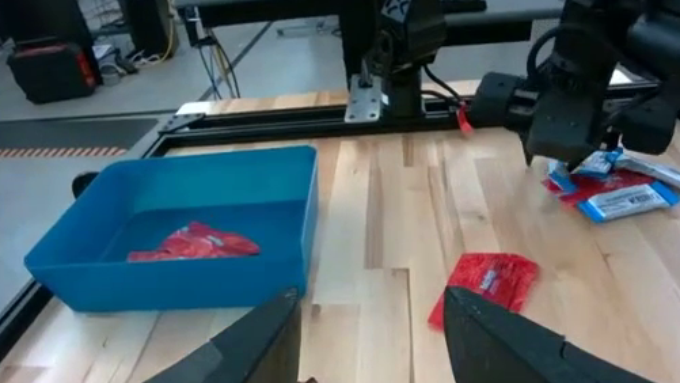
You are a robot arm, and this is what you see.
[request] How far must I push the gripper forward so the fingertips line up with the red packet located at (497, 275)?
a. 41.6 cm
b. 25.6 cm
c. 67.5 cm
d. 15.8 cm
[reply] b
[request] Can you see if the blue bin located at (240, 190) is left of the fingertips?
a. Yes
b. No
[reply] a
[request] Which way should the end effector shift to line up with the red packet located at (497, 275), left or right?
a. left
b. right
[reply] b
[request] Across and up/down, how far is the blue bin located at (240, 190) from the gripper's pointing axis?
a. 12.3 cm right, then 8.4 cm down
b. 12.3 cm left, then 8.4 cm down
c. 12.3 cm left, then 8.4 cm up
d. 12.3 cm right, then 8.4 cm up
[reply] b
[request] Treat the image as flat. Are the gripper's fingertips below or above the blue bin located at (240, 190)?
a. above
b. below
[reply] b
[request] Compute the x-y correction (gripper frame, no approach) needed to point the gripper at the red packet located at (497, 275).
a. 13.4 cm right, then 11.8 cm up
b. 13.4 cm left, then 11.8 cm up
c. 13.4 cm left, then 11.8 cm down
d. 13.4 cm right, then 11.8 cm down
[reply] d
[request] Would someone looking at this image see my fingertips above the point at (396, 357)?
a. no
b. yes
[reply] b
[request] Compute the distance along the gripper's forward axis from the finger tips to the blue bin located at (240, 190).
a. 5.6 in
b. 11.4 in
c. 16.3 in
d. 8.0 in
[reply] c
